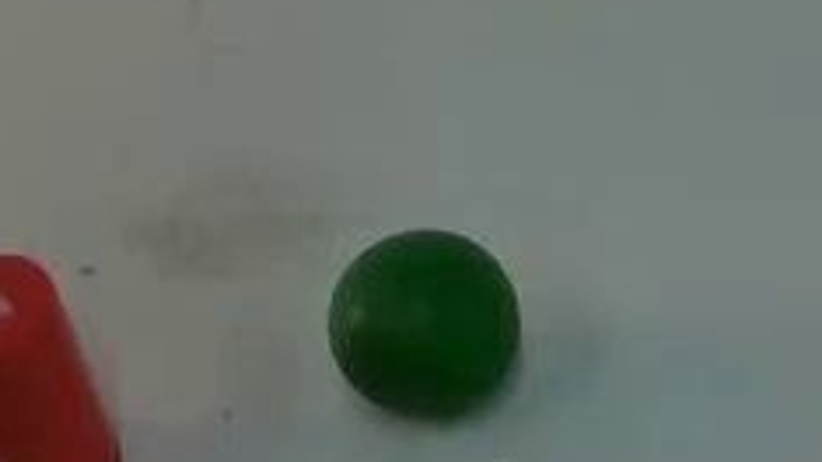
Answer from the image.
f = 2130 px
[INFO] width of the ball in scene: 4.3 centimetres
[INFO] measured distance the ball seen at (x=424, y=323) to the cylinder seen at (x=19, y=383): 8.7 centimetres
